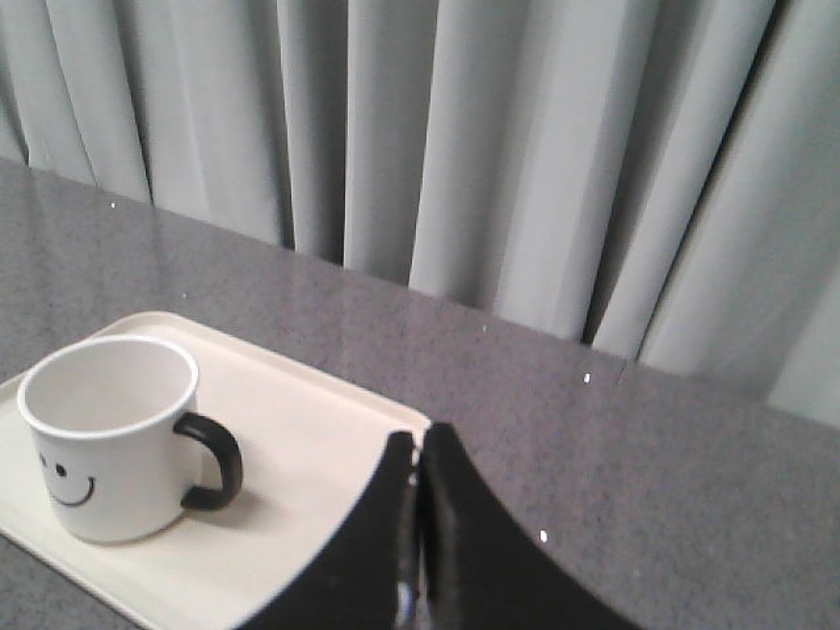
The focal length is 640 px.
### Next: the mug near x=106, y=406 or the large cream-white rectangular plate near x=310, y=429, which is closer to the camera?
The mug sits closer.

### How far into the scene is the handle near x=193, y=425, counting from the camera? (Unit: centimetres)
Roughly 36.3 cm from the viewpoint.

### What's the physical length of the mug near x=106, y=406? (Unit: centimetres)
It measures roughly 12.2 cm.

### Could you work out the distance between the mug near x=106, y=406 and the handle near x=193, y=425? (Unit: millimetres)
Roughly 89 mm.

